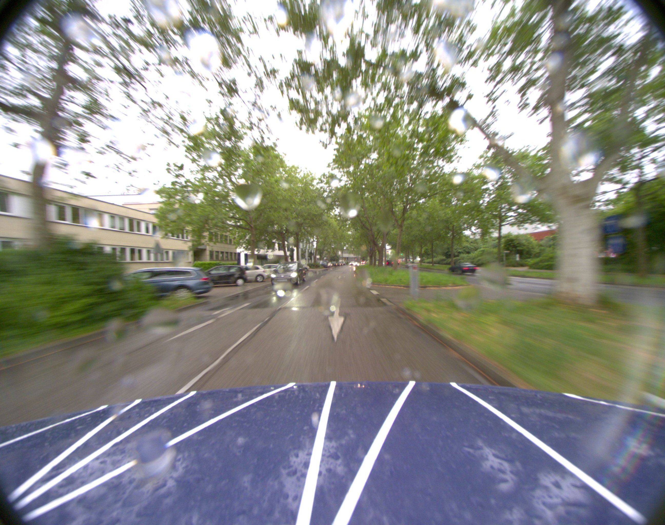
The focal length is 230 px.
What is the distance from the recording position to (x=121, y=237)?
20999mm

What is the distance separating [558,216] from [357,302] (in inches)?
254

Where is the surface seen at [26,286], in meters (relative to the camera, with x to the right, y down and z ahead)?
(-6.65, 0.47, 5.05)

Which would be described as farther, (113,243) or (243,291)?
(113,243)

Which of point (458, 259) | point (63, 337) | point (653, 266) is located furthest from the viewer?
point (458, 259)

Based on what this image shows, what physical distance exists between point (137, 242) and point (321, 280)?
18579mm

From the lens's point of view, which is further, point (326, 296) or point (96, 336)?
point (326, 296)

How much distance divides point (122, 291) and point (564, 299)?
37.8 feet

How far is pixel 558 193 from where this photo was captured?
5.89 m

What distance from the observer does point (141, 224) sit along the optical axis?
23.3 m

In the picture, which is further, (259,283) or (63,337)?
(259,283)

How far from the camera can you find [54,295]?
4.89 metres

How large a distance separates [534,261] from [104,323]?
4007cm

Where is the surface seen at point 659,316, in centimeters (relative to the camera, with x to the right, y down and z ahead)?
(793, 125, 569)

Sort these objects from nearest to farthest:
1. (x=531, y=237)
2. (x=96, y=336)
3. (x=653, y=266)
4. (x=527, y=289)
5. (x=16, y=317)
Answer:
(x=16, y=317), (x=96, y=336), (x=527, y=289), (x=653, y=266), (x=531, y=237)

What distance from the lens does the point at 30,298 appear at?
4.77m

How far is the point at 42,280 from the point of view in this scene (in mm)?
5291

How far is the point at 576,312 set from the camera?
5.57 metres

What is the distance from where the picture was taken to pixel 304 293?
12.1 m

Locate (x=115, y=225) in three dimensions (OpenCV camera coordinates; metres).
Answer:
(-19.38, -3.48, 20.74)

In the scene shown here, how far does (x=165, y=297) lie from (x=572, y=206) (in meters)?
13.6

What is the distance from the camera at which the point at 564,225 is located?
19.0 ft

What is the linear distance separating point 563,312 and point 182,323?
33.0 feet
